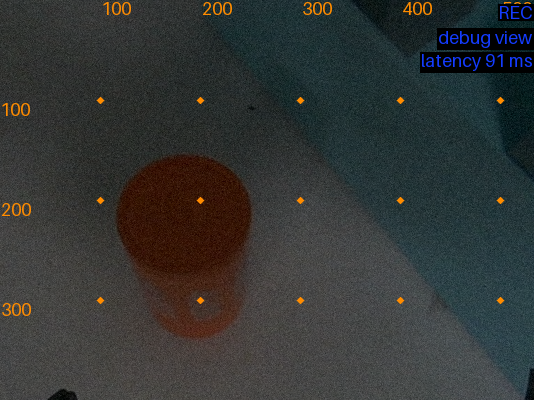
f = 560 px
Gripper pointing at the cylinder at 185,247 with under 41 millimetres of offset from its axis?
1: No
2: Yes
2: Yes

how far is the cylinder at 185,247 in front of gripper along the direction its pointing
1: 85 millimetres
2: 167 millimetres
1: 85 millimetres

